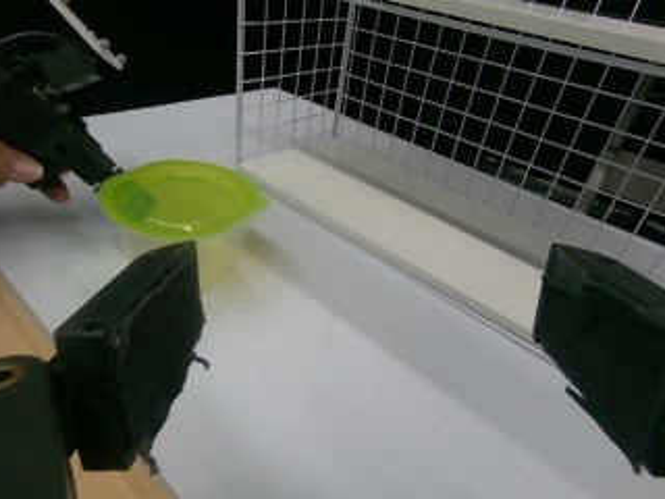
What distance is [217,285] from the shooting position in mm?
331

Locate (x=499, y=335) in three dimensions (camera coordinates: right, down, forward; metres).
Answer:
(0.120, 0.062, 0.327)

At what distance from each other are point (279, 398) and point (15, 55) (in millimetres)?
284

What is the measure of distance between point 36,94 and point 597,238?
0.497 meters

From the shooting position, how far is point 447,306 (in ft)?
1.138

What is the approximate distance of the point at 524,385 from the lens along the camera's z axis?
0.292m

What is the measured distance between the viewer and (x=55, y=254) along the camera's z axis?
33.5 centimetres

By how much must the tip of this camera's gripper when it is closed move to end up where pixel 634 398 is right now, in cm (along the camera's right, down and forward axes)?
(4.1, 1.7, -4.1)

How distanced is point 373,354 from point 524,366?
10.4 cm

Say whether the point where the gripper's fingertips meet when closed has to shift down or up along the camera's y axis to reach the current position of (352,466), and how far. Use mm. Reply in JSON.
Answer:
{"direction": "down", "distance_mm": 105}

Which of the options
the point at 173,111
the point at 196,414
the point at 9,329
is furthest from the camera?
the point at 173,111

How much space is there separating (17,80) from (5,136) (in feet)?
0.131

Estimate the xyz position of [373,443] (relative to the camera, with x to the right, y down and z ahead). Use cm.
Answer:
(2.2, 10.5, 24.3)

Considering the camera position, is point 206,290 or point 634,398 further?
point 206,290

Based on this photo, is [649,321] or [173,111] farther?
[173,111]

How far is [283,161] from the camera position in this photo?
1.617ft

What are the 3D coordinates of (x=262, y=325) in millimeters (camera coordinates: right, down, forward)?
(-47, 51, 304)

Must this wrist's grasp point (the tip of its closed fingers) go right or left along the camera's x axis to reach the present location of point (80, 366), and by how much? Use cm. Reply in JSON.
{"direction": "left", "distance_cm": 4.1}

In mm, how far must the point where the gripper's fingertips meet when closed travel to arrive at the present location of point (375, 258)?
275

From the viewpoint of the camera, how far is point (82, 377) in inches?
2.43

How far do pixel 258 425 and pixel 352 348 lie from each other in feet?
0.270

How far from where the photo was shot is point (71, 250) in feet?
1.123

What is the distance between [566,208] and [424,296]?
25.2 cm

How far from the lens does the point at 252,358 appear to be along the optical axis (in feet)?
0.917

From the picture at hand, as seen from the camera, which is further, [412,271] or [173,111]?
[173,111]

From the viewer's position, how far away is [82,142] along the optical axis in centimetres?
32.1

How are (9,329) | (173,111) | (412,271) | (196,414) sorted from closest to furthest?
(196,414) → (9,329) → (412,271) → (173,111)
